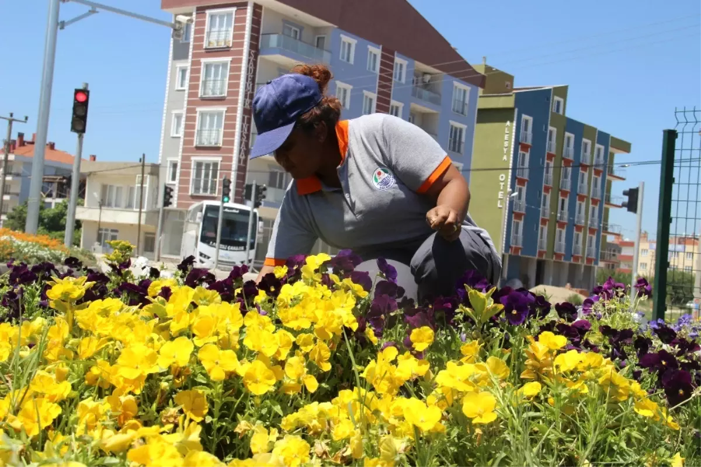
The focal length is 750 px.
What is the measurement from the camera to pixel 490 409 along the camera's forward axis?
55.0 inches

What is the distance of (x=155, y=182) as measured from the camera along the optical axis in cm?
4897

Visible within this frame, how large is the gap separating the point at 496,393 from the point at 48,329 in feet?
3.54

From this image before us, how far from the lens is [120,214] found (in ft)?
171

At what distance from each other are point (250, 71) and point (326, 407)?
37.5 metres

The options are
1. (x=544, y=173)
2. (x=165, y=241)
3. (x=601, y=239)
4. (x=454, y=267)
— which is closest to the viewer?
(x=454, y=267)

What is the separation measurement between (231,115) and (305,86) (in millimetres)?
35839

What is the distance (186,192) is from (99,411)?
38.9 metres

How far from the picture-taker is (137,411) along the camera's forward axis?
1.56 metres

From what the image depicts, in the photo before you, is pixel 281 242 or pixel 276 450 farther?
pixel 281 242

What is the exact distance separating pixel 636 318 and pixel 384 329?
10.0ft

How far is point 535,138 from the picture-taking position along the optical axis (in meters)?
53.9

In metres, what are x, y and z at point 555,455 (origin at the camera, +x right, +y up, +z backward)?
(0.41, -0.44, -1.50)

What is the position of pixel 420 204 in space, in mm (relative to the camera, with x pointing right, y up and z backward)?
(313, 128, -3346)

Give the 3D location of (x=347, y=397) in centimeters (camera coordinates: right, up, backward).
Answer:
(-1, -34, -153)

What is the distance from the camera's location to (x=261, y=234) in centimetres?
3209

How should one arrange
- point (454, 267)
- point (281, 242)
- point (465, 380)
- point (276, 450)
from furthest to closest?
1. point (281, 242)
2. point (454, 267)
3. point (465, 380)
4. point (276, 450)

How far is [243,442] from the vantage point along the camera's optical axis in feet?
5.28

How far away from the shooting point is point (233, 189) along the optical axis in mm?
37188

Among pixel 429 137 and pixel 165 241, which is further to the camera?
pixel 165 241

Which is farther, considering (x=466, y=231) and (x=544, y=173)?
(x=544, y=173)

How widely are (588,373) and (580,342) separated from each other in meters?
0.84

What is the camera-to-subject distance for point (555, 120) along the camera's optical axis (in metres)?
56.2
